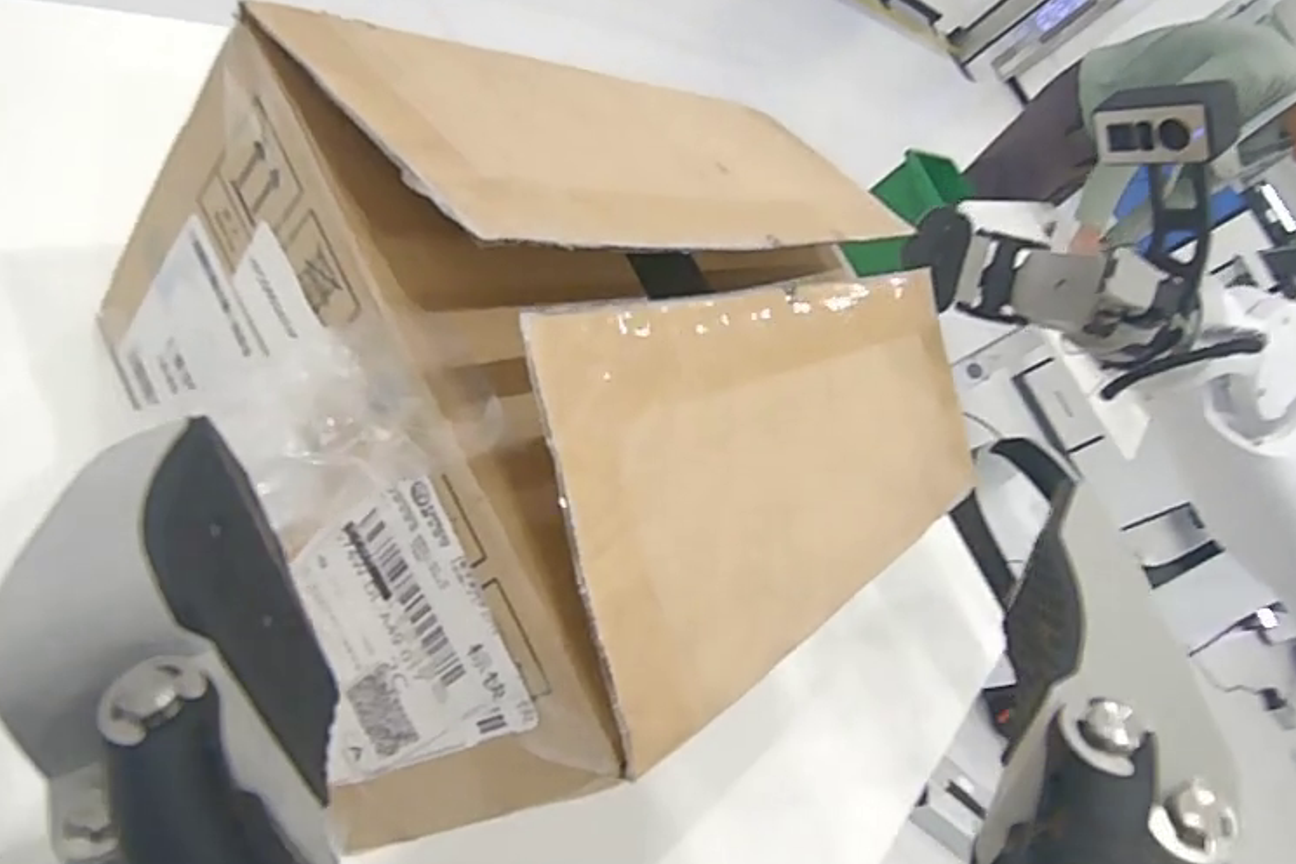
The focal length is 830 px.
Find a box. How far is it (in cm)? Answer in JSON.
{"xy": [654, 492], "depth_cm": 22.2}
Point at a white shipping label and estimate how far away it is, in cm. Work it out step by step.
Location: (399, 614)
Edge pixels: (361, 511), (436, 756)
Apparent size = √((436 − 361)² + (756 − 511)²) = 256 px
Actual size ≈ 7.5 cm
Distance from the camera = focal length × actual size ÷ apparent size = 830 × 7.5 ÷ 256 = 24.3 cm
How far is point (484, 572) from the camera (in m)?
0.209
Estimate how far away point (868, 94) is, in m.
3.796
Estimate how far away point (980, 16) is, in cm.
512.3
